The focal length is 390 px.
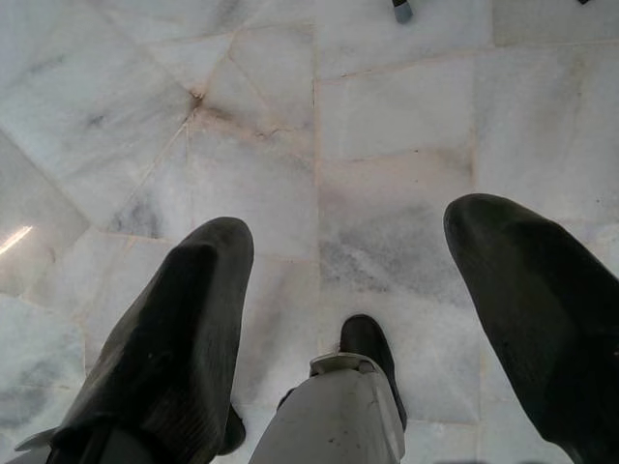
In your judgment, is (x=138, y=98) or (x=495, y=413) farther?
(x=138, y=98)

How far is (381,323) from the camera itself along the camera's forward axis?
65.3cm

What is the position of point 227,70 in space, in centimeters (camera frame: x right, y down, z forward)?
(-15.4, -29.5, 71.9)

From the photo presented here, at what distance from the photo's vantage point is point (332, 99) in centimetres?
68.3

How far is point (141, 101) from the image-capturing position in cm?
75.2

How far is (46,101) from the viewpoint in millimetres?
804

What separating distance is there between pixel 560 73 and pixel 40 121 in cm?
97.9

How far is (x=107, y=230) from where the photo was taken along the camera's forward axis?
0.756 m

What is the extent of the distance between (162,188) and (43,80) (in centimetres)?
37.4

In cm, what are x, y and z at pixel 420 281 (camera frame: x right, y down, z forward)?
(17.9, 8.5, 64.4)

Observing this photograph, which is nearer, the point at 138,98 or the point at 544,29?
the point at 544,29

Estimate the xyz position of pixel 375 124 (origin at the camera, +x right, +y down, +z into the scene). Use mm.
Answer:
(110, -181, 669)

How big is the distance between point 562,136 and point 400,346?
1.401ft

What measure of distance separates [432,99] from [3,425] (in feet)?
3.389

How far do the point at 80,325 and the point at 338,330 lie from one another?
50.4cm

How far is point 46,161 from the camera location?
79.1cm

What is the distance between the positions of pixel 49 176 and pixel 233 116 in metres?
0.407

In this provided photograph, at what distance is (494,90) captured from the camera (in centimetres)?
64.2

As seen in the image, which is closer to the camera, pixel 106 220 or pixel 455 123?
pixel 455 123

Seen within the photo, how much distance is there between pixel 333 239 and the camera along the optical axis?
2.207 feet

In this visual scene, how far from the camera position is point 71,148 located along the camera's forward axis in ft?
2.563
